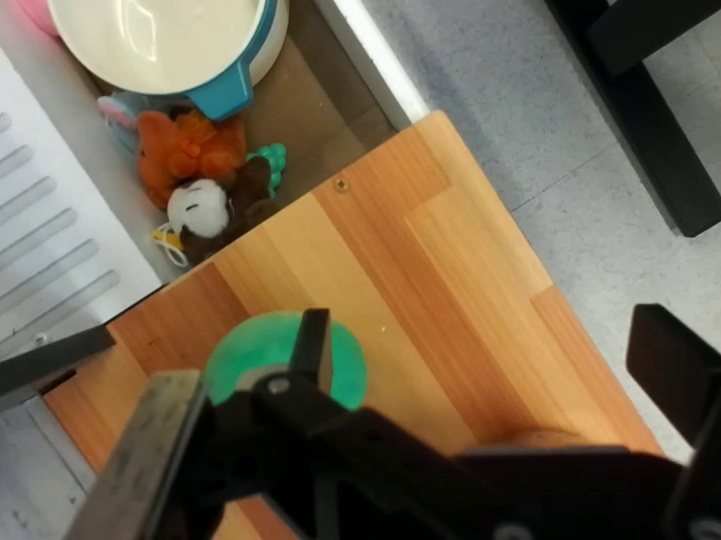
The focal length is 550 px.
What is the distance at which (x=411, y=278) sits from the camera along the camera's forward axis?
277 mm

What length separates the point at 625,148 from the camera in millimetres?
833

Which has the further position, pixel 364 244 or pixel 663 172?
pixel 663 172

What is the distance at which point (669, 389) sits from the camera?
0.456 feet

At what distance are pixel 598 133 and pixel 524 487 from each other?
863 mm

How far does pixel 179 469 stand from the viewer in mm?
91

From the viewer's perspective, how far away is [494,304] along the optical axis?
0.276m

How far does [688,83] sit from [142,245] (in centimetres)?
86.3

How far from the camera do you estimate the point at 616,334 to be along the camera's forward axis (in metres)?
0.855

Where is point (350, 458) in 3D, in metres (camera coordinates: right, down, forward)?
(-0.002, 0.030, 0.089)

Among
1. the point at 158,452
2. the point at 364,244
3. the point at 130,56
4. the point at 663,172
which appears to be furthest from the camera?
the point at 663,172

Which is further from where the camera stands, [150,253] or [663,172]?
[663,172]

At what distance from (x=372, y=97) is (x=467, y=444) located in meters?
0.218

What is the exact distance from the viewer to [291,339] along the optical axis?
226 millimetres

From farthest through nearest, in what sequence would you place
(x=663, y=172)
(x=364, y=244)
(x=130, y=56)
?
(x=663, y=172) → (x=130, y=56) → (x=364, y=244)

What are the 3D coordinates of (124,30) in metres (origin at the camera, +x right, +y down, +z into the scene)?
(-0.147, -0.150, 0.354)

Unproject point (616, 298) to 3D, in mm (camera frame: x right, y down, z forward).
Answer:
(407, 45, 851)

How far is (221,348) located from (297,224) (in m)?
0.076

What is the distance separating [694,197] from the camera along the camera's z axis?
0.802 m

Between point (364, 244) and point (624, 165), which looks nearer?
point (364, 244)

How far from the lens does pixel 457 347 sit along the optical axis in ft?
0.914

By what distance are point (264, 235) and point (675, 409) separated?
19.9cm

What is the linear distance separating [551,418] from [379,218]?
0.135 m
